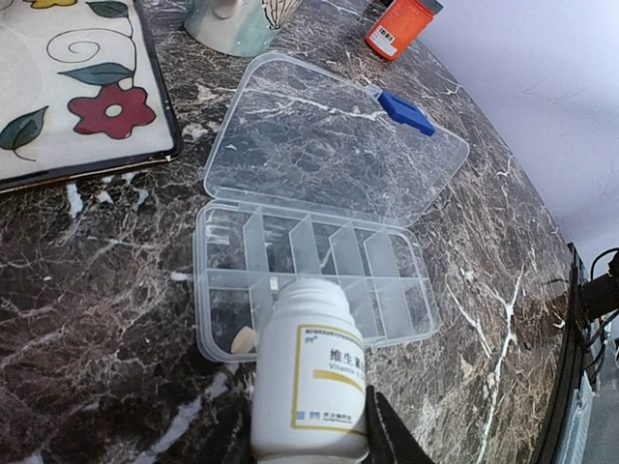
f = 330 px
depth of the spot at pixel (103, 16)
Depth: 154 mm.

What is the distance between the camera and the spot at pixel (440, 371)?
Close to 178 mm.

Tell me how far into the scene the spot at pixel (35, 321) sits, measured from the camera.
Close to 89 mm.

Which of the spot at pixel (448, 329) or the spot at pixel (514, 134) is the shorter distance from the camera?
The spot at pixel (448, 329) is closer.

